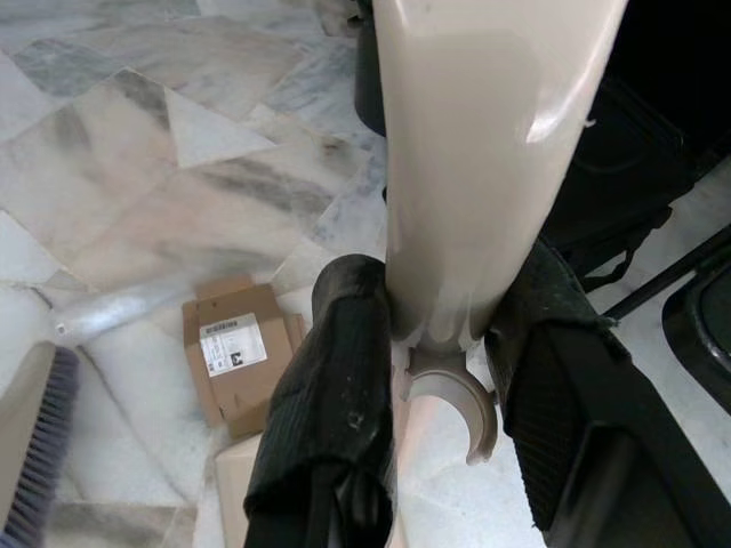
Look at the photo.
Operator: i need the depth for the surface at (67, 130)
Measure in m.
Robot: Its depth is about 0.970 m.
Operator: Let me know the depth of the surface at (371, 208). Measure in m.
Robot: 0.980 m or so.
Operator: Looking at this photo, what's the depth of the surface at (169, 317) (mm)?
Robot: Close to 802 mm.
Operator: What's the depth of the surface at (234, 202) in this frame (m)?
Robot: About 0.938 m from the camera.
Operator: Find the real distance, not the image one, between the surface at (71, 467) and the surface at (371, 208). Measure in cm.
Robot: roughly 68.1 cm
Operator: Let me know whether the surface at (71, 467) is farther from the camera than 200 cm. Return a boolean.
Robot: False
